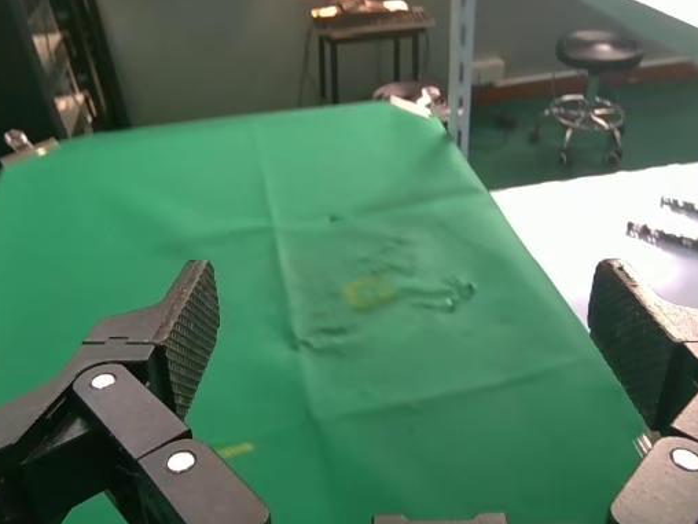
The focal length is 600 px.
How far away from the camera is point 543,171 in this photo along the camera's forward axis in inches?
110.63

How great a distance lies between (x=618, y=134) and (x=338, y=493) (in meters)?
2.905

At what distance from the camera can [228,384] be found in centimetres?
53.9

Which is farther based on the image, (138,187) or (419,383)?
(138,187)

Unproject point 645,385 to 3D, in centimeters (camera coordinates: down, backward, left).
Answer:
(2.6, -12.4, -6.2)

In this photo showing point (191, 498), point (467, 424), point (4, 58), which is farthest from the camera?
point (4, 58)

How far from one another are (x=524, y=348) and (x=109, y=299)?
42.4 cm

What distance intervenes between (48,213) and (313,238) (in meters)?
0.346

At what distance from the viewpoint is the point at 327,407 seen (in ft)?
1.684

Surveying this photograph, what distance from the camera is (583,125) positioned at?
117.05 inches

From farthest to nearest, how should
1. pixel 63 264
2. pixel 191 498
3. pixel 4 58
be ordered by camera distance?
1. pixel 4 58
2. pixel 63 264
3. pixel 191 498

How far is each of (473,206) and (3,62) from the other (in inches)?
65.13

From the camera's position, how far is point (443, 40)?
2978mm

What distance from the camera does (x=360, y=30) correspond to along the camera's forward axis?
2564 mm

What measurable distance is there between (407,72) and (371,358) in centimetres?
266.5

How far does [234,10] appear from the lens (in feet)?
8.896

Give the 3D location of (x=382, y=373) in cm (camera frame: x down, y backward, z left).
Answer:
(9.9, -53.9, -3.1)

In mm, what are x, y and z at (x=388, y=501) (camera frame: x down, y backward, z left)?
(176, -445, -29)

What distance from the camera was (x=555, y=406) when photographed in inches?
19.55

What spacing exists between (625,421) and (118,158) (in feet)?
2.395

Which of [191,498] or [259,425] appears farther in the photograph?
[259,425]

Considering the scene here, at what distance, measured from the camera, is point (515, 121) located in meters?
3.207

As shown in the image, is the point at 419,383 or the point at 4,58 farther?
the point at 4,58
